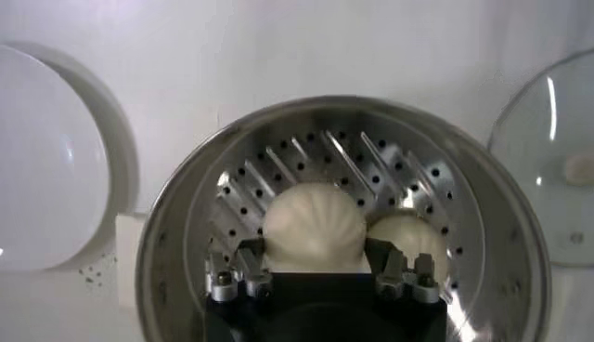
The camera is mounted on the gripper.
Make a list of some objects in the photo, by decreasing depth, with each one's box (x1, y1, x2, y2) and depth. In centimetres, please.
white plate: [0, 46, 110, 270], 43.7 cm
metal steamer pot: [136, 97, 550, 342], 26.8 cm
white block: [116, 215, 145, 309], 23.8 cm

